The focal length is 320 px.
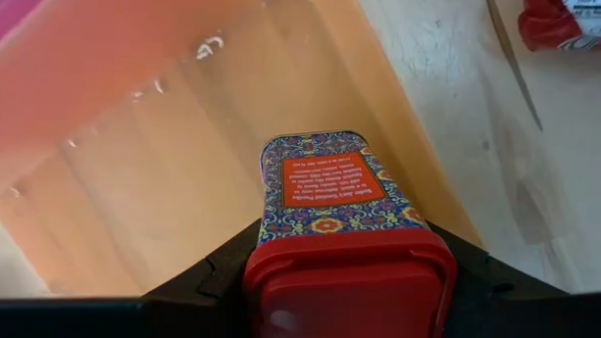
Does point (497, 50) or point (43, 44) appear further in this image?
point (43, 44)

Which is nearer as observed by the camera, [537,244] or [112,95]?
[537,244]

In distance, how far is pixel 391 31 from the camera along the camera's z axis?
13.8 centimetres

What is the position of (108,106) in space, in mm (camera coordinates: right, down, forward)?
(-102, -33, 170)

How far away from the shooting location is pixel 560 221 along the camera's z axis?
0.460 feet

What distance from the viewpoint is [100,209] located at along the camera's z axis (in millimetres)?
185

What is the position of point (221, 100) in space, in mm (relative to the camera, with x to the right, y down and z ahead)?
(-39, -34, 158)

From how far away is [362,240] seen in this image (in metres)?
0.06

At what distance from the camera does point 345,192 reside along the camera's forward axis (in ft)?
0.28

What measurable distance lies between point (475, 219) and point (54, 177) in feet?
0.76

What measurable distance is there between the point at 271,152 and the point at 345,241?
0.205 feet

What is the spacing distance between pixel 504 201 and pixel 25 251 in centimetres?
27.4

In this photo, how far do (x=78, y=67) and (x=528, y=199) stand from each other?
23.2 centimetres

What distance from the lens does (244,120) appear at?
158 mm

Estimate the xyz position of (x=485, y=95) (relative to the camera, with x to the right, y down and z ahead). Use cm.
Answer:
(8.0, -3.2, 13.6)

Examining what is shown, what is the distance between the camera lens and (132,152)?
0.569 feet

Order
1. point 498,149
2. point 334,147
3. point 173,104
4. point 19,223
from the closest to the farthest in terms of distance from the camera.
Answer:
1. point 334,147
2. point 498,149
3. point 173,104
4. point 19,223

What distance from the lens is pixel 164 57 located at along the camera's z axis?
158mm

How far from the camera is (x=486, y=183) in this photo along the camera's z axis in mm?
143

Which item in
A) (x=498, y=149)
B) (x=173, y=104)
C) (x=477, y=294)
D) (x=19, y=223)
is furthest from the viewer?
(x=19, y=223)

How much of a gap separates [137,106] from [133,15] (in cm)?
4.4

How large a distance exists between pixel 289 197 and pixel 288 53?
0.09m
